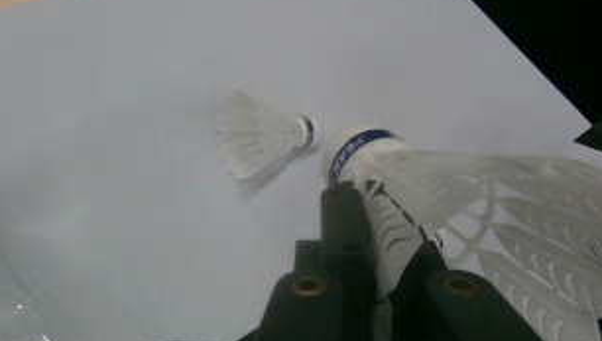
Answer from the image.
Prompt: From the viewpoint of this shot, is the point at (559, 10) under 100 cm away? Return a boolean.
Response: true

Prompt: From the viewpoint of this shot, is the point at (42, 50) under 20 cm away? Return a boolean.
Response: false

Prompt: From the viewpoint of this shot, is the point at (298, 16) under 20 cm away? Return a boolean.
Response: false

